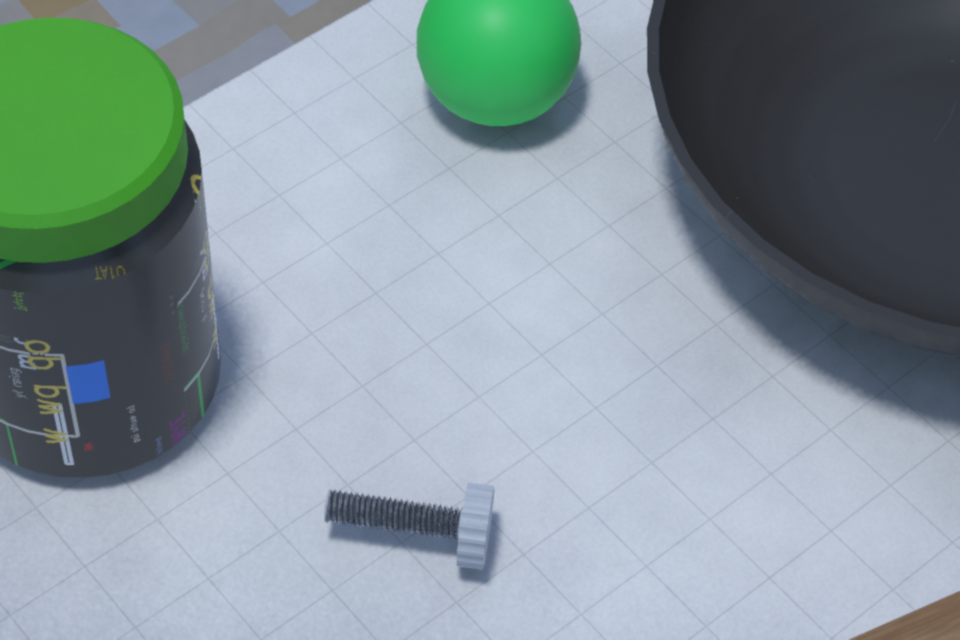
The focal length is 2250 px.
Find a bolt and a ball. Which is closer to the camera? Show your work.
Bolt: at (423, 518), depth ≈ 50.6 cm
Ball: at (498, 56), depth ≈ 56.1 cm
Depths: 50.6 < 56.1
Answer: bolt
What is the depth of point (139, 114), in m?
0.46
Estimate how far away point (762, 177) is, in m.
0.57
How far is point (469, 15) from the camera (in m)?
0.56
